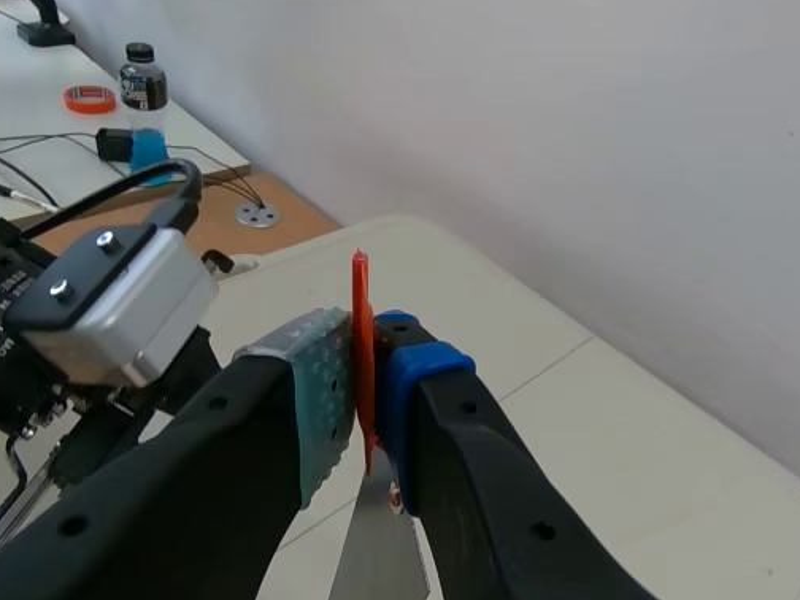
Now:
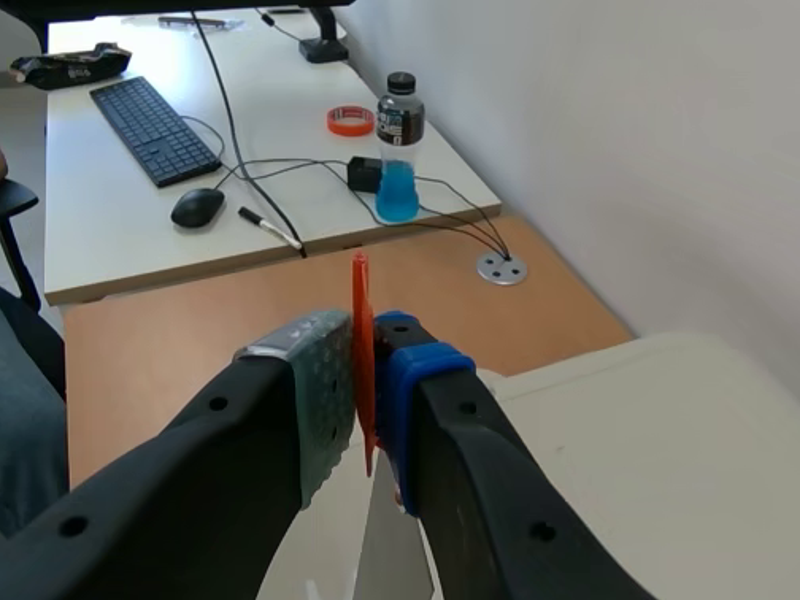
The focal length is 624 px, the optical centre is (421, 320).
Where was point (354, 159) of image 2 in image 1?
[102, 131]
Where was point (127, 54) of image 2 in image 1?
out of view
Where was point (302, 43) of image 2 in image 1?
[20, 26]
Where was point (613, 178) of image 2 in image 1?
[338, 126]
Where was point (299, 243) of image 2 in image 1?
[57, 209]
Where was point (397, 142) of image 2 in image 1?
[144, 107]
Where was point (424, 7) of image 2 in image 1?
out of view
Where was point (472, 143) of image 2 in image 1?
[215, 114]
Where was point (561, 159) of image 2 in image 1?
[294, 116]
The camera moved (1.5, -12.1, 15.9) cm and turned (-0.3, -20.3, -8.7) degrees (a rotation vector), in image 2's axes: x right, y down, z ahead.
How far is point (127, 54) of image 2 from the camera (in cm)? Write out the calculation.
In image 1: out of view, so can't triangulate
Depth ≈ 131.8 cm
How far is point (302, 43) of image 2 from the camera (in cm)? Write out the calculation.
In image 1: (20, 26)
Lens distortion: too large to triangulate
Depth ≈ 146.2 cm
